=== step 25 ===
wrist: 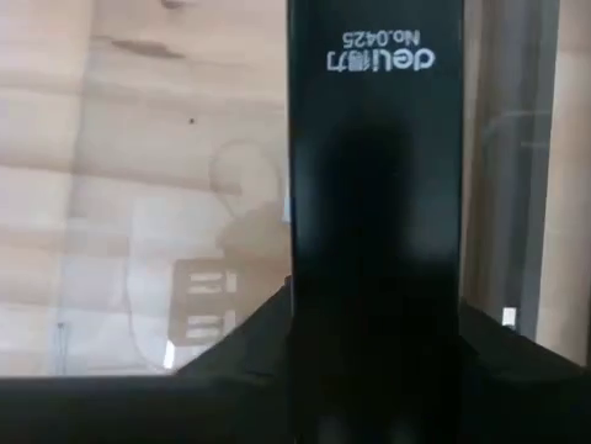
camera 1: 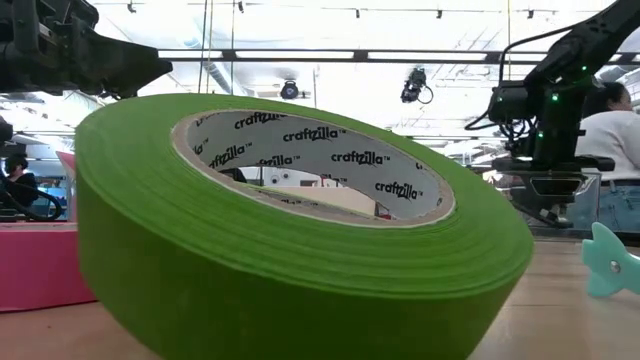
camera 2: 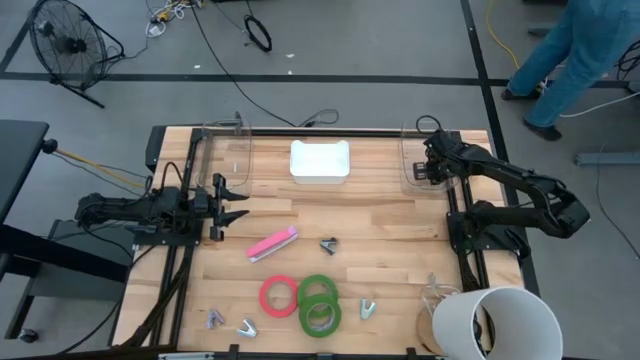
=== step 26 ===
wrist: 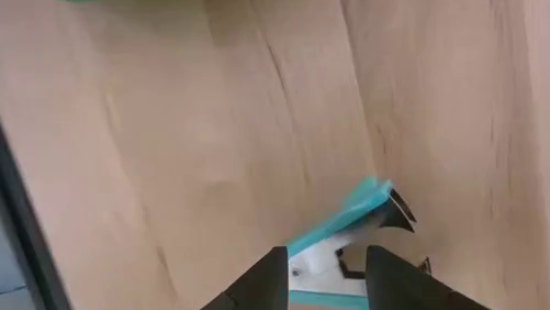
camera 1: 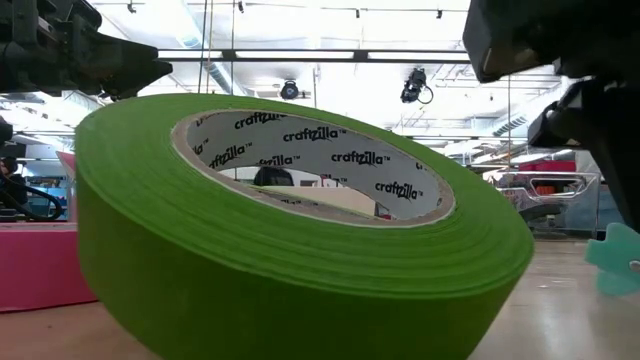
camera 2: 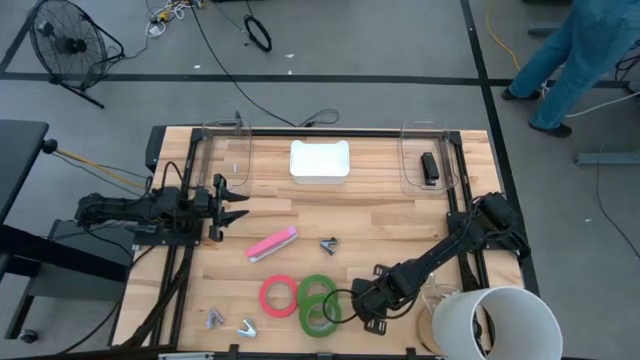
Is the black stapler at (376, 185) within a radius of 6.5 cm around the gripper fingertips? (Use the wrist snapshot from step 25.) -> Yes
